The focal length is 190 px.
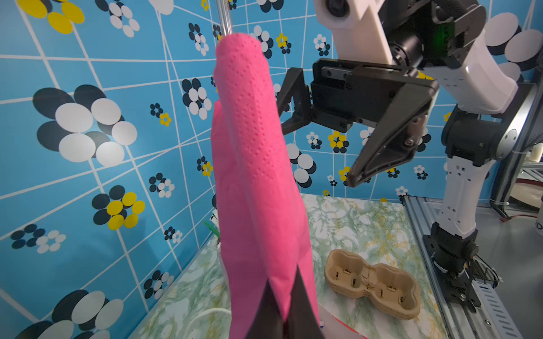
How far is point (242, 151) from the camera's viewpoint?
0.213ft

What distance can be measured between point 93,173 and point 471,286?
3.066 feet

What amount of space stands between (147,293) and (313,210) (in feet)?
2.000

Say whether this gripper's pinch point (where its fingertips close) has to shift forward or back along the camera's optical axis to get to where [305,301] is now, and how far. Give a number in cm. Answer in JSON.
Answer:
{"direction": "back", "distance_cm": 2.8}

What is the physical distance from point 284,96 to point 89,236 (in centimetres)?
53.7

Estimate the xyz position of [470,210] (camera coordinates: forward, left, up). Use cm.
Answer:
(43.1, -43.2, -11.1)

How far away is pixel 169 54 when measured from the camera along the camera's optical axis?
564 millimetres

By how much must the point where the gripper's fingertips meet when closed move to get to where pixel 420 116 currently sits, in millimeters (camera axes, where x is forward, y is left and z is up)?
(42, -101, 79)

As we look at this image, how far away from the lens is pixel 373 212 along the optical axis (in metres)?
0.764

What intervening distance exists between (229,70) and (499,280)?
78.4 centimetres

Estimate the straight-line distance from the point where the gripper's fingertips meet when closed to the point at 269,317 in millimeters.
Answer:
35

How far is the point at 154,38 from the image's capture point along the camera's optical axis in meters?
0.519

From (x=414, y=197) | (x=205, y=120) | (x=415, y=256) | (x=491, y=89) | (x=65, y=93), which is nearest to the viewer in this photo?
(x=491, y=89)

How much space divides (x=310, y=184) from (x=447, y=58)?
769 mm

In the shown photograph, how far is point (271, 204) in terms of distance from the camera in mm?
66

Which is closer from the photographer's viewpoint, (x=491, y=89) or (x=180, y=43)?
(x=491, y=89)

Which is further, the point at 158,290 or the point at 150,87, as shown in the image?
the point at 158,290

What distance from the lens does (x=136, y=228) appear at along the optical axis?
51.9cm

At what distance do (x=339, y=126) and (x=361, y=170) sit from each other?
89 millimetres

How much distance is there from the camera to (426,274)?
533 mm

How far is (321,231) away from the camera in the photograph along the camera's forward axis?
2.309 feet

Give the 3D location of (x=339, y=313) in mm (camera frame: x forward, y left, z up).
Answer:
(467, -145, -357)

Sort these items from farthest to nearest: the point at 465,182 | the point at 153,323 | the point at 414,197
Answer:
the point at 414,197 → the point at 153,323 → the point at 465,182

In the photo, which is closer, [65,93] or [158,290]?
[65,93]

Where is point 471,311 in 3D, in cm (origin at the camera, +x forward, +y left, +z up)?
(43.8, -44.0, -33.2)

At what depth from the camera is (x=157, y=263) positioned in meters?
0.582

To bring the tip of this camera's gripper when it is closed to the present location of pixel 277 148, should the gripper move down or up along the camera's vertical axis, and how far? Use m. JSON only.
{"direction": "up", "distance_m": 0.054}
